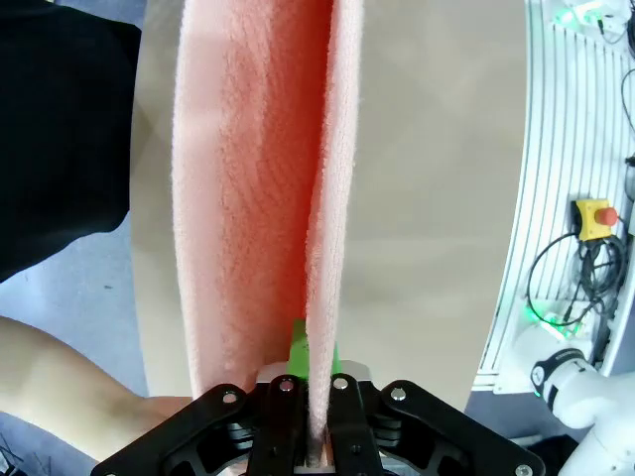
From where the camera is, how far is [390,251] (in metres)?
0.518

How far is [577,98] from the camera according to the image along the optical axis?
1.856 ft

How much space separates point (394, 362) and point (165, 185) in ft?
1.508

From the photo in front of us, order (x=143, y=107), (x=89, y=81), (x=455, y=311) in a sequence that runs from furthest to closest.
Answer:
1. (x=455, y=311)
2. (x=143, y=107)
3. (x=89, y=81)

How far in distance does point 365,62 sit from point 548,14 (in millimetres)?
469

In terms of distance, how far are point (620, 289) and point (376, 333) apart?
63.9 cm

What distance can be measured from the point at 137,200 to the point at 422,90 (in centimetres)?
45.9

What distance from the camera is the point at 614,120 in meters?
0.570

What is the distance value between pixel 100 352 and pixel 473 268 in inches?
73.37

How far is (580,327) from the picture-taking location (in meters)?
0.620

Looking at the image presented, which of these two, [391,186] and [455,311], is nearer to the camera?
[391,186]

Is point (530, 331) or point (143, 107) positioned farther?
point (530, 331)

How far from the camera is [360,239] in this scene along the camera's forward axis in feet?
1.695

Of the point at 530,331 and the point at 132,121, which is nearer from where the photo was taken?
the point at 132,121

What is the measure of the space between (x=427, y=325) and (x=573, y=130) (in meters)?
0.510

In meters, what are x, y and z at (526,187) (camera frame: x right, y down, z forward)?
(0.410, -0.110, 0.619)

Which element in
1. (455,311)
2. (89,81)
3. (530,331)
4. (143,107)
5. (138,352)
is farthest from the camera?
(138,352)

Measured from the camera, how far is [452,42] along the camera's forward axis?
1.441 feet

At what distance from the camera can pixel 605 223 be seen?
53.2cm

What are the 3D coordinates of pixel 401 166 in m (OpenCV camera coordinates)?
(0.118, -0.109, 0.488)

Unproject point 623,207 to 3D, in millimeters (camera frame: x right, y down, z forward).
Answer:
(712, -84, 616)

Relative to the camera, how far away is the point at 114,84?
45.8 centimetres

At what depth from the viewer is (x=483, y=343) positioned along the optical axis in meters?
0.549
